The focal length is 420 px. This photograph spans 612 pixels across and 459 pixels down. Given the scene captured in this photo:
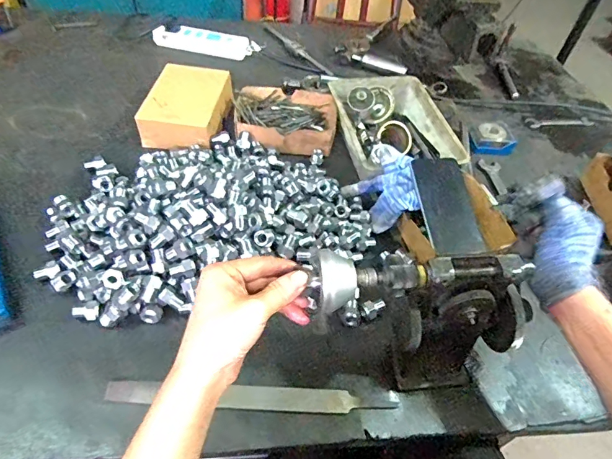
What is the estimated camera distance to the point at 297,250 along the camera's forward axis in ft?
1.72

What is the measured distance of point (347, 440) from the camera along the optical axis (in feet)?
1.42

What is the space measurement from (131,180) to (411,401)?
1.615ft

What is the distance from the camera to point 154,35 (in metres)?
0.93

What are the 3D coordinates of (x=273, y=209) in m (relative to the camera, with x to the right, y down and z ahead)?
(-0.043, -0.026, 0.559)

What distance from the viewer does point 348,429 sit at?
0.44 m

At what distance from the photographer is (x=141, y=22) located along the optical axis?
99.3 centimetres

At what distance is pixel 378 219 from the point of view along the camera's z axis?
61.7 cm

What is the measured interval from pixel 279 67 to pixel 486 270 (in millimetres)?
692

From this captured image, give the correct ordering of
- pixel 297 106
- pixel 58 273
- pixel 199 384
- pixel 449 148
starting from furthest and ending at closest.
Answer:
pixel 297 106 > pixel 449 148 > pixel 58 273 > pixel 199 384

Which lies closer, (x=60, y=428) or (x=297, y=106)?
(x=60, y=428)

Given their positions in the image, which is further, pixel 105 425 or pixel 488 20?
pixel 488 20

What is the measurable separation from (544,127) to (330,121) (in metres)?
0.45

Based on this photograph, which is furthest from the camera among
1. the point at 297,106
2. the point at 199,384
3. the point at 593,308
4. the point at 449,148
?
the point at 297,106

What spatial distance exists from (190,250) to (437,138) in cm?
46.5

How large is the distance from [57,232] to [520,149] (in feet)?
2.57

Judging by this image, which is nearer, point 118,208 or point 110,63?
point 118,208

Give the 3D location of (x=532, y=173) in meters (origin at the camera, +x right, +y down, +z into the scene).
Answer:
(0.415, -0.103, 0.771)

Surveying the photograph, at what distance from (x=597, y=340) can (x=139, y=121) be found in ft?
2.19

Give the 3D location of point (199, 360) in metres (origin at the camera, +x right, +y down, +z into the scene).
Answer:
(-0.075, 0.092, 0.297)

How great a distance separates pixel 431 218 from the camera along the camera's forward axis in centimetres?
59.2

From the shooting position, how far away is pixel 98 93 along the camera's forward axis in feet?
2.63

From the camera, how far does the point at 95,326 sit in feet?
1.56
